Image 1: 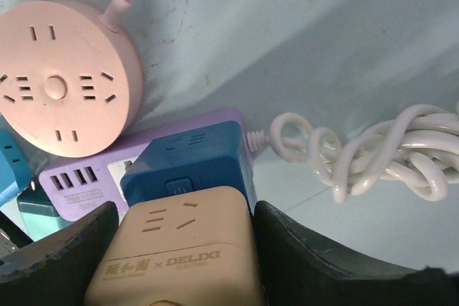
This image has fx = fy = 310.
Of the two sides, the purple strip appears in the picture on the left.
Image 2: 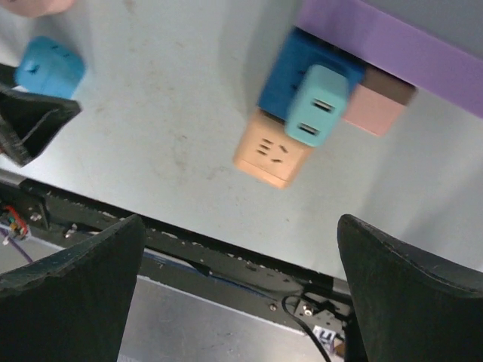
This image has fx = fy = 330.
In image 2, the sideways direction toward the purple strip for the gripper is right.
